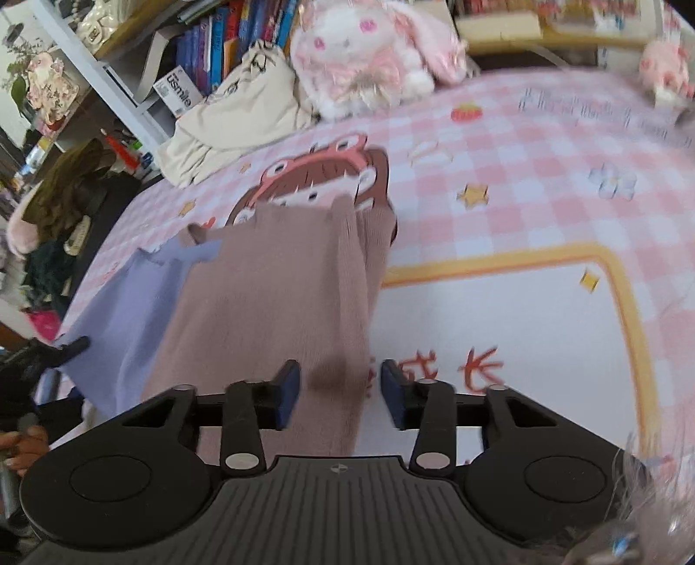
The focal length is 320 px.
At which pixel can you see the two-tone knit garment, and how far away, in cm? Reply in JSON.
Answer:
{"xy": [261, 296], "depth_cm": 22.5}

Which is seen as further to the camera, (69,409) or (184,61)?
(184,61)

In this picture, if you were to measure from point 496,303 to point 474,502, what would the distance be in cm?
15.2

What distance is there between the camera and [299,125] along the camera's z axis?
1.346 feet

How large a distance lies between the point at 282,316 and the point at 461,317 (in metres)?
0.110

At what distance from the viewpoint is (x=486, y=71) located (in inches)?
12.79

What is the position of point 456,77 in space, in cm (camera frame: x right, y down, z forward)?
(14.5, -25.5, 31.1)

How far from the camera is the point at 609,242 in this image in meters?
0.156

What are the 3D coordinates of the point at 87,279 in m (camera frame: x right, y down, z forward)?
(-0.517, -0.022, 0.533)

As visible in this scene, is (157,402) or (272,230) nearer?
(157,402)

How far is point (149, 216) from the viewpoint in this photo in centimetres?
52.3

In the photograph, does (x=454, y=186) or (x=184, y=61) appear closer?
(x=454, y=186)

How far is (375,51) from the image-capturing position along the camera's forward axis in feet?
0.949

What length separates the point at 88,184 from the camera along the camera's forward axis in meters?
0.582

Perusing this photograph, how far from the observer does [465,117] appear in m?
0.286

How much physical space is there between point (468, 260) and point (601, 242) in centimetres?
9.8

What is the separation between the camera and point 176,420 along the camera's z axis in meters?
0.068

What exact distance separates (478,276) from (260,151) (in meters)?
0.377
